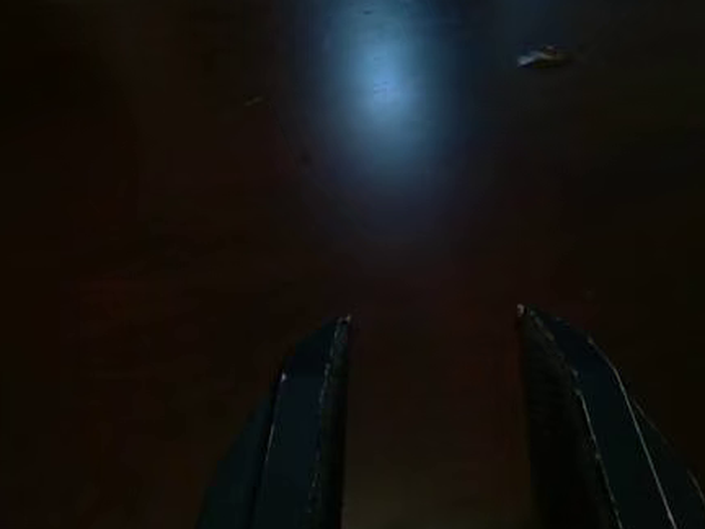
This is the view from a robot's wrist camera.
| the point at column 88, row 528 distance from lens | 6.8 in. |
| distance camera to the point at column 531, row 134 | 10.2 in. |
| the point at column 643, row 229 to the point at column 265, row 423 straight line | 6.6 in. |
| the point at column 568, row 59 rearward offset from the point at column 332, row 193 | 1.8 in. |
